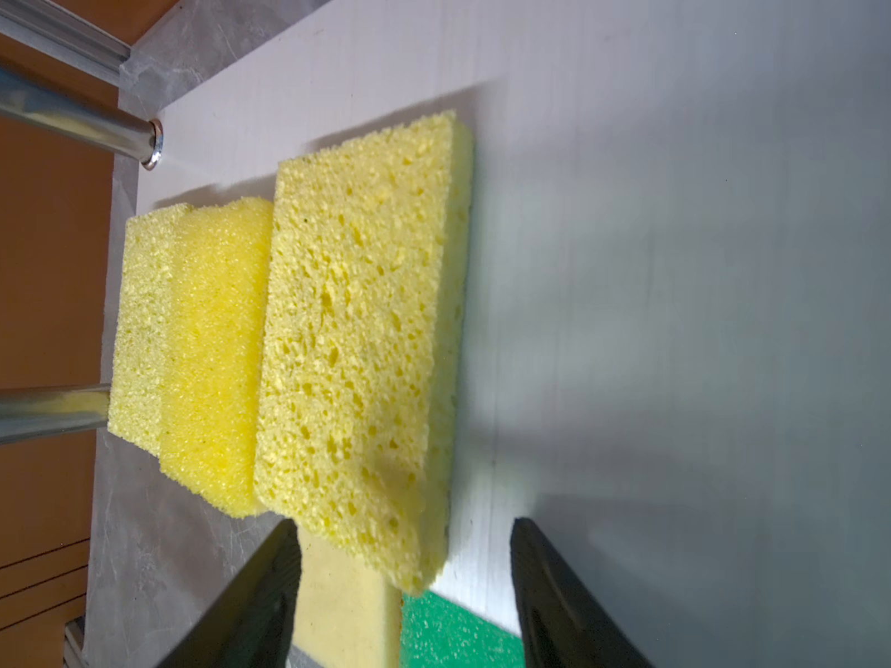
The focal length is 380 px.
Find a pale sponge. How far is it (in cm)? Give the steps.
Location: (370, 242)
Edge pixels: (347, 551), (376, 133)
Span in the image = sqrt((376 - 347)^2 + (551 - 133)^2) = 419 px
Physical span: about 11.9 cm
Distance from the camera = focal length * physical span / span in the image = 380 * 11.9 / 419 = 10.8 cm
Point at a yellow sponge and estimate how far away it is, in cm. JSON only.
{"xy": [214, 330], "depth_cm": 15.7}
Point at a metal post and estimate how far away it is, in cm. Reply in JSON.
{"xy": [77, 407], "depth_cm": 22.0}
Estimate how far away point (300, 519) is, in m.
0.127
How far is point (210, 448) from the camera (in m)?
0.155
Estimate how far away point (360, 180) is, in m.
0.116
